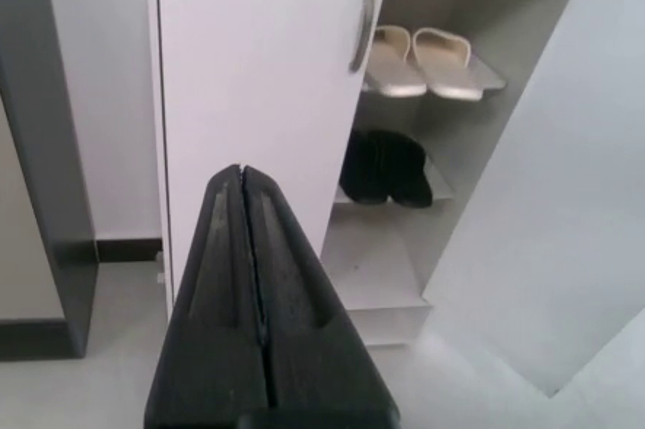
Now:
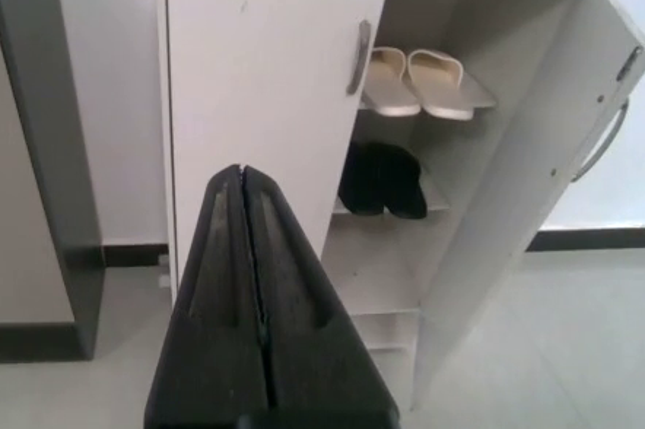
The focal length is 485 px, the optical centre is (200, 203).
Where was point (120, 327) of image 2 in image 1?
[113, 324]
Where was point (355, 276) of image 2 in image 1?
[356, 270]
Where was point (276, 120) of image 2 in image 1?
[275, 100]
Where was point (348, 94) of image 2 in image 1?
[350, 71]
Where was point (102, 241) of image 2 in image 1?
[95, 236]
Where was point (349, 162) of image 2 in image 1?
[350, 150]
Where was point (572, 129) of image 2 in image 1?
[589, 107]
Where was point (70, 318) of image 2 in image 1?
[61, 315]
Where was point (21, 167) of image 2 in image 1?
[4, 152]
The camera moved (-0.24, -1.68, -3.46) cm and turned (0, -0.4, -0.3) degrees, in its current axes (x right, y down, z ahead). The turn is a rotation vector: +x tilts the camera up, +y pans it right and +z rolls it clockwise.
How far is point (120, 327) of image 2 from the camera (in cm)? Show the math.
Match in image 1: (113, 324)
Lens distortion: small
Corrected for the turn = (113, 324) rotated by (0, 0.4, 0.3) degrees = (116, 323)
Parallax in x = 116 - 120 = -4 px, too small to triangulate
Depth by eye ≈ 101.5 cm
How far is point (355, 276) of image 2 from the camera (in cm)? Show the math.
Match in image 1: (356, 270)
Lens distortion: small
Corrected for the turn = (356, 270) rotated by (0, 0.4, 0.3) degrees = (359, 271)
Parallax in y = 271 - 276 = -5 px, too small to triangulate
Depth by eye ≈ 95.3 cm
